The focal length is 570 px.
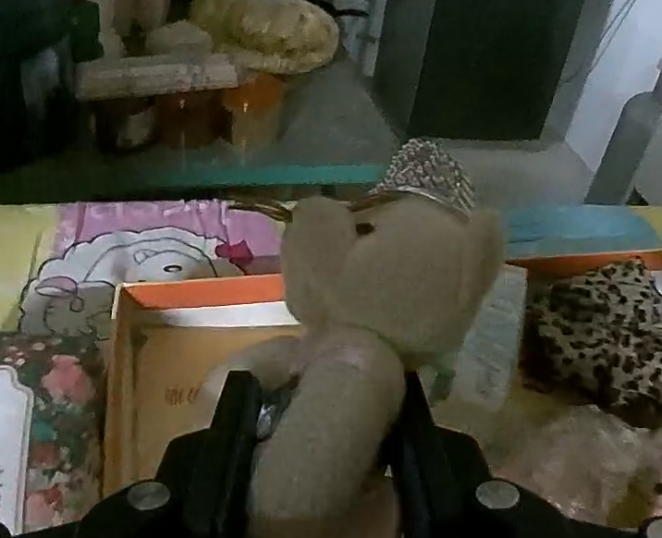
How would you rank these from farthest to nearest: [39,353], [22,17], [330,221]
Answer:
[22,17]
[39,353]
[330,221]

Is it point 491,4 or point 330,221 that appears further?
point 491,4

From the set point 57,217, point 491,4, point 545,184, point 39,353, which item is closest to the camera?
point 39,353

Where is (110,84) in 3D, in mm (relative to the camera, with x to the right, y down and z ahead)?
(-335, -277, 781)

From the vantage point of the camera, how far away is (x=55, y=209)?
11.66 inches

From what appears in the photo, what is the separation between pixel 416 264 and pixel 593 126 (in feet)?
7.29

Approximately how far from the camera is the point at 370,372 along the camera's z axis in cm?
9.7

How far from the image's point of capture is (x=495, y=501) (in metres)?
0.08

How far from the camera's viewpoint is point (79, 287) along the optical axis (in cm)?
25.6

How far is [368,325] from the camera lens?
109 millimetres

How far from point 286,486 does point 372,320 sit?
0.04 meters

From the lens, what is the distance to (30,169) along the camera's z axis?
2.624 feet

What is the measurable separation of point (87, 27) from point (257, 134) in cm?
46.7

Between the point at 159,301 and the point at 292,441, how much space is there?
15.4 cm

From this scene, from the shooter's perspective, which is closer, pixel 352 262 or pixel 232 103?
pixel 352 262

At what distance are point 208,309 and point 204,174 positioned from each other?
0.64 meters

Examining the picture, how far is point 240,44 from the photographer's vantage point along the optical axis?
1057 mm

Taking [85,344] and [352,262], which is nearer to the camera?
[352,262]

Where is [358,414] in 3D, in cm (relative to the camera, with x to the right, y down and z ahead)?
(0.4, 2.4, 9.1)

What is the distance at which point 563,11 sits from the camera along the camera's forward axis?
69.12 inches

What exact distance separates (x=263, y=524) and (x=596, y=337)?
208 mm

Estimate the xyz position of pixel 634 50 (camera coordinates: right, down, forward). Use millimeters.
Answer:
(1090, -766, 1706)

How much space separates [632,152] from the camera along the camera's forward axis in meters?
1.31
